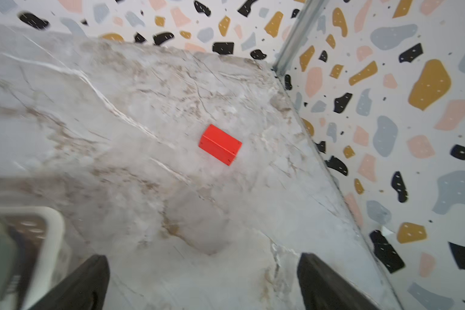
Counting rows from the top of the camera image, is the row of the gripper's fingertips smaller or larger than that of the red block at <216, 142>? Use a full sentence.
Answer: The row number is larger for the gripper's fingertips.
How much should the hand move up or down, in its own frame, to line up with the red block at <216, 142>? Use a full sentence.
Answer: The up/down offset of the red block at <216, 142> from the tool axis, in gripper coordinates, is 40 mm down.
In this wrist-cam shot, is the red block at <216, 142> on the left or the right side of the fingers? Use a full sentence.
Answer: With the gripper as reference, the red block at <216, 142> sits to the right.
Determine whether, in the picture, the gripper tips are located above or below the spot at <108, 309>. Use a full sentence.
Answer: The gripper tips appear above the spot at <108, 309> in the picture.
